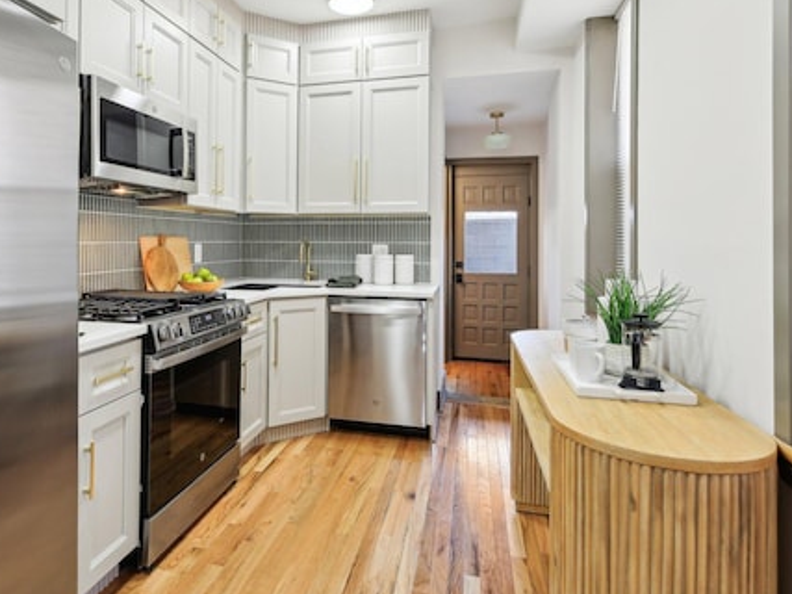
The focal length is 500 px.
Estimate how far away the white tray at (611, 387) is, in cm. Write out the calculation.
Edge pixels: (558, 369), (698, 398)
Actual span ≈ 38.2 cm
Span in pixels = √((698 - 558)² + (398 - 369)²) = 143 px
Depth = focal length × actual span / span in pixels = 500 × 38.2 / 143 = 133.6 cm
